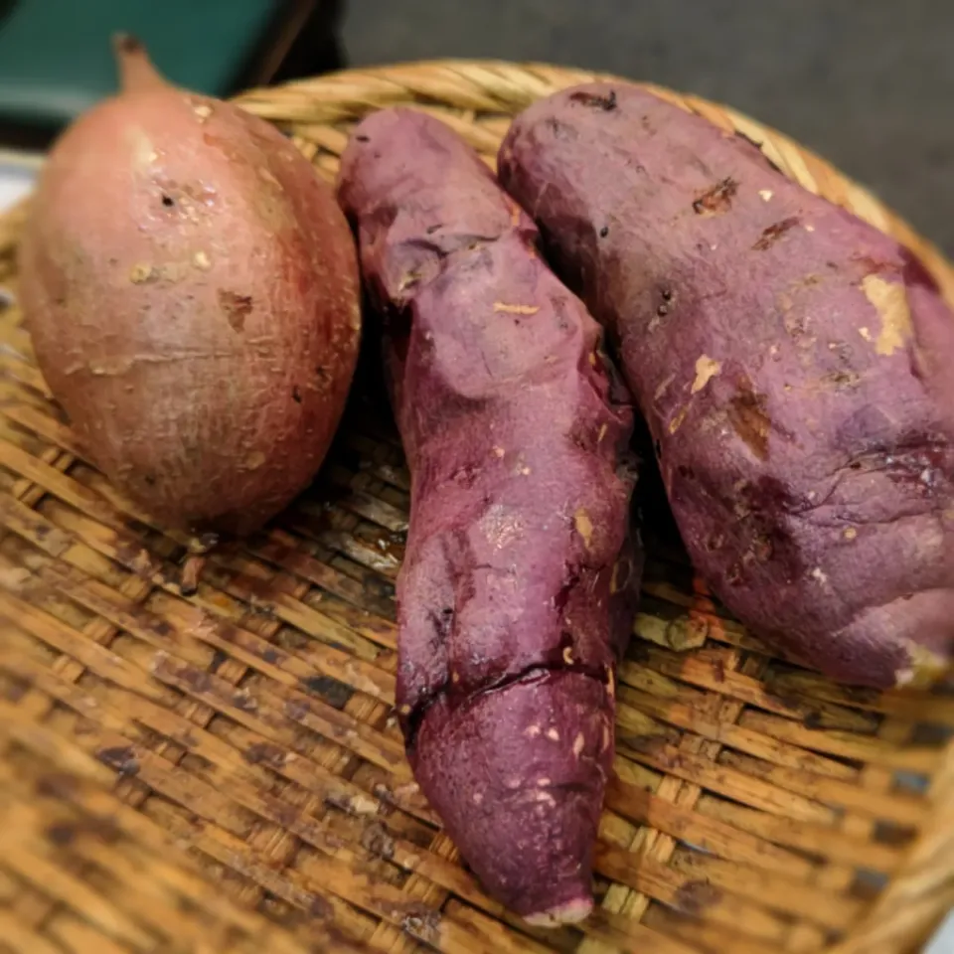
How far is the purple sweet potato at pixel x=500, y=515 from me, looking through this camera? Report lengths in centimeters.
30.5
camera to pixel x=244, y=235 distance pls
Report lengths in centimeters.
32.5
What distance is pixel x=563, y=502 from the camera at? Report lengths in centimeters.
30.5
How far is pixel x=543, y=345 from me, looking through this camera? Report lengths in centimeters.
31.9
